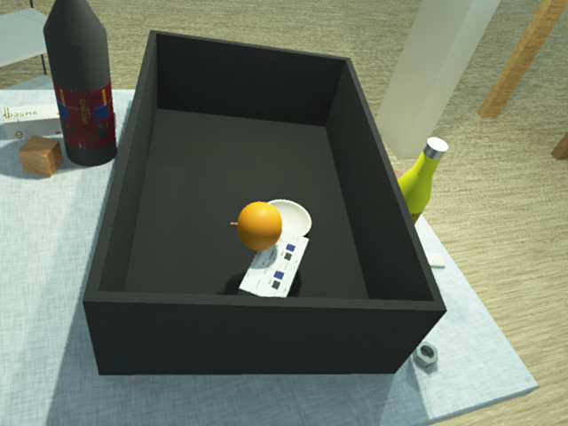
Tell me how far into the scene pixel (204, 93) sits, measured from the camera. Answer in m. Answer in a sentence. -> It's 0.955 m away.
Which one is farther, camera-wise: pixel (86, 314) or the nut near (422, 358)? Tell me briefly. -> Farther: the nut near (422, 358)
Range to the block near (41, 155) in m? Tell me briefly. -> Roughly 0.749 m.
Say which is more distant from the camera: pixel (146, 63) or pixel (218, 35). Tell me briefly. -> Pixel (218, 35), by depth.
